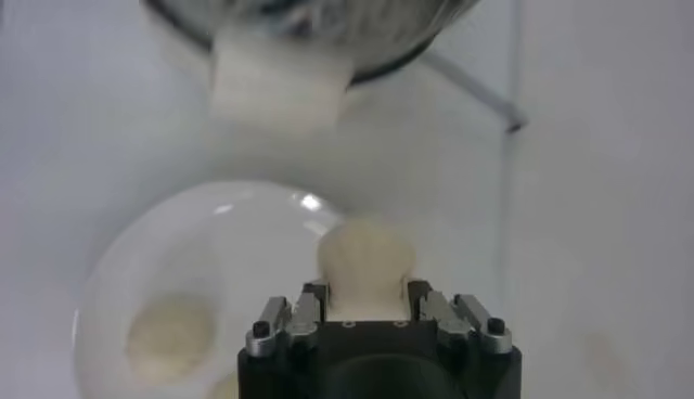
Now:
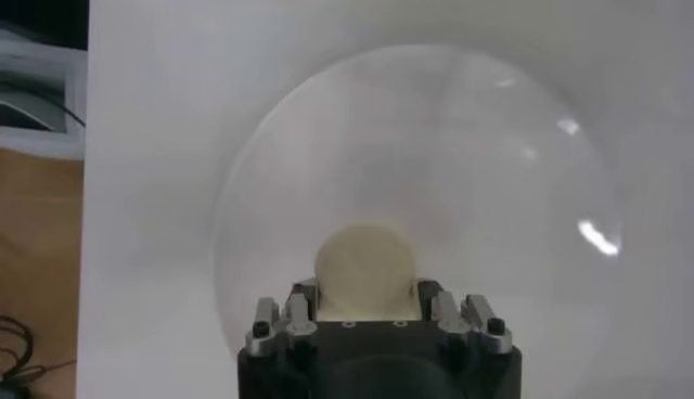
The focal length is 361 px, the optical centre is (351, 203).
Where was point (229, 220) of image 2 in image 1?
[93, 303]
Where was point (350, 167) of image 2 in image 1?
[194, 260]
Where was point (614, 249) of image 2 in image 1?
hidden
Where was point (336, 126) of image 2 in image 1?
[183, 232]
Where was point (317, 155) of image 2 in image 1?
[167, 252]
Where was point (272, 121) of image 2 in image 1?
[131, 231]
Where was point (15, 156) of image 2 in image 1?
out of view
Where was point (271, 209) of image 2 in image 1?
[130, 293]
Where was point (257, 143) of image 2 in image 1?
[118, 246]
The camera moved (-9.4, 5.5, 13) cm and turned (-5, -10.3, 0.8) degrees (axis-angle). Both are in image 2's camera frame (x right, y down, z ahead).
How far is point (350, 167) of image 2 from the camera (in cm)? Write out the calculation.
In image 1: (194, 260)
Lens distortion: small
Corrected for the turn = (194, 260) rotated by (5, 10.3, -0.8) degrees = (268, 227)
Disparity in x = 268 - 350 = -82 px
Pixels from centre = 268 - 351 = -83 px
Depth = (focal length × move right - pixels from centre × move ahead) / disparity = (361 × (-9.4) - (-83) × 13) / (-82) = (-3393.4 - (-1079)) / (-82) = -2314.4 / (-82) = 28.2 cm
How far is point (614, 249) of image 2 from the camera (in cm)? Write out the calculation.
In image 1: hidden, so can't triangulate
Depth by eye ≈ 30.0 cm
